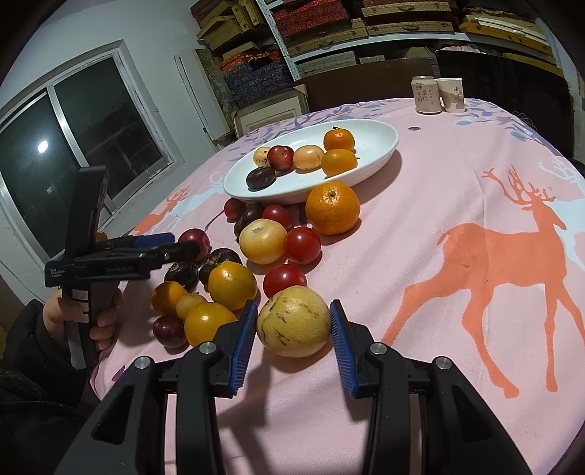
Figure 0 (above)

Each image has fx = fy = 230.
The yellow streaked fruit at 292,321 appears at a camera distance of 10.0 centimeters.
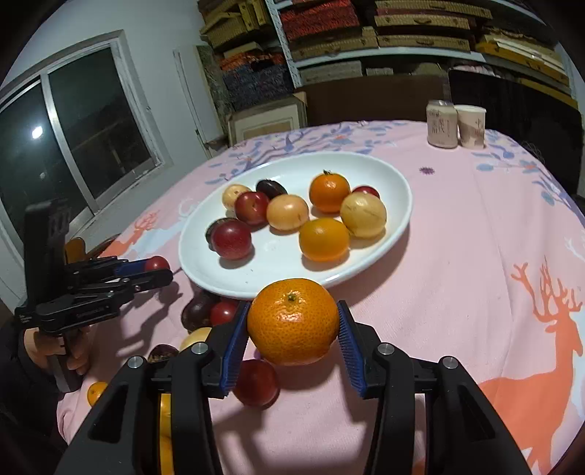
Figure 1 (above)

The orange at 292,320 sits 9.6 centimeters from the camera.
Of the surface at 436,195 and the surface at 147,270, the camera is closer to the surface at 147,270.
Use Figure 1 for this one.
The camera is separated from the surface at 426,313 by 13.3 centimeters.
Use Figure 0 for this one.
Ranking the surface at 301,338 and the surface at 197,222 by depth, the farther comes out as the surface at 197,222.
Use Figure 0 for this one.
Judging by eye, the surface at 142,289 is 24.4 centimeters from the camera.
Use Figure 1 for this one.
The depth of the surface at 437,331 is 12.0 centimeters.
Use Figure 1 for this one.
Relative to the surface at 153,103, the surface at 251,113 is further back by 35.4 centimeters.
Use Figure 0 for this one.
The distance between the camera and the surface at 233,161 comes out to 51.5 centimeters.
